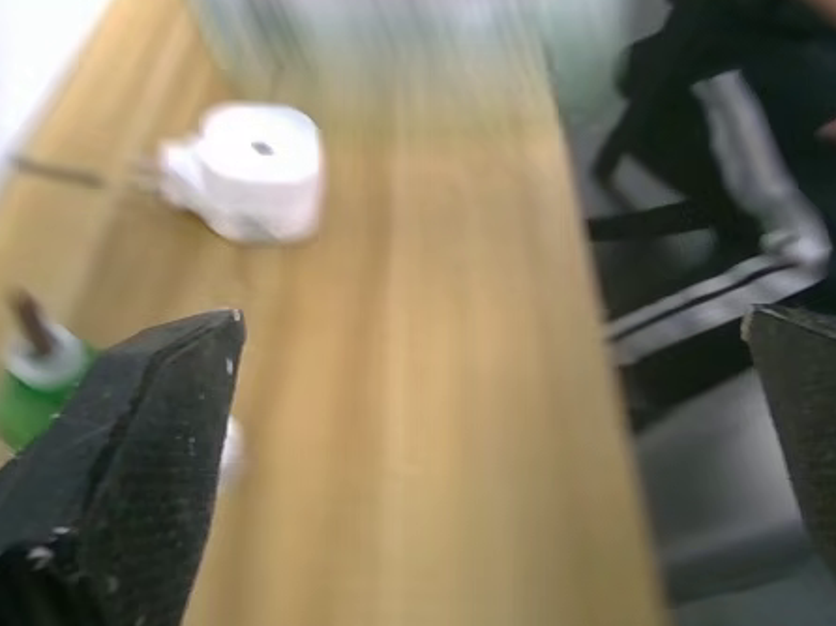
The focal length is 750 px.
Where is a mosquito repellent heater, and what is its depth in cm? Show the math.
Location: (246, 169)
Opposite edges: (158, 173), (321, 173)
Apparent size = 321 - 158 = 163 px
Real size ≈ 8.1 cm
Depth = focal length × real size / apparent size = 750 × 8.1 / 163 = 37.3 cm
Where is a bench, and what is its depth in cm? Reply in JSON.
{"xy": [439, 448], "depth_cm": 29.9}
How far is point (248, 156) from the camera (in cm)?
35.0
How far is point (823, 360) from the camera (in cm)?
8.5
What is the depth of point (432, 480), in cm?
28.9
